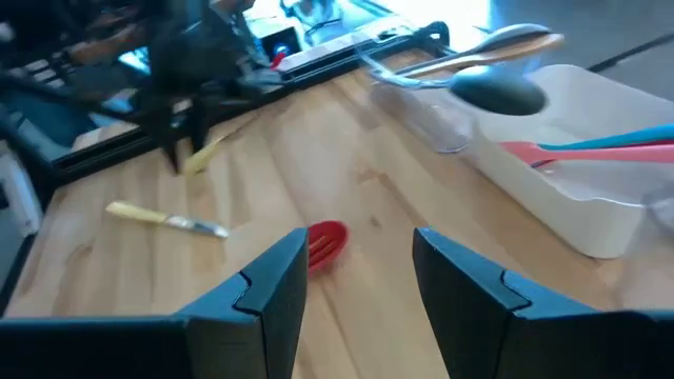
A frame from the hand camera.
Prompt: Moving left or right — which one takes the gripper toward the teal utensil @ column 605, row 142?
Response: Right.

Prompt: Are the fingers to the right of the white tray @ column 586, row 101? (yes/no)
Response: No.

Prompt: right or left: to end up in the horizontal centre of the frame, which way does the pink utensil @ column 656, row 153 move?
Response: Left.

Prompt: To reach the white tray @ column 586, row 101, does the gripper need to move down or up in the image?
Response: Up.

